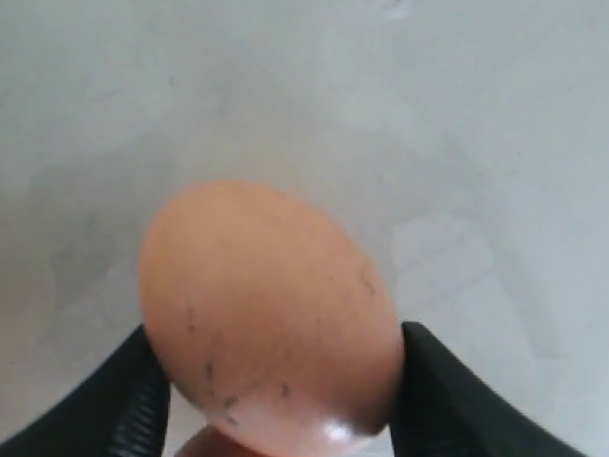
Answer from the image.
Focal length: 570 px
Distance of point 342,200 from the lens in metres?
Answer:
0.131 metres.
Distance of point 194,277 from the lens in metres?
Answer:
0.095 metres.
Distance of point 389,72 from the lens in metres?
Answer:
0.122 metres.
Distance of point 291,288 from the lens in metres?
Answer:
0.093 metres.
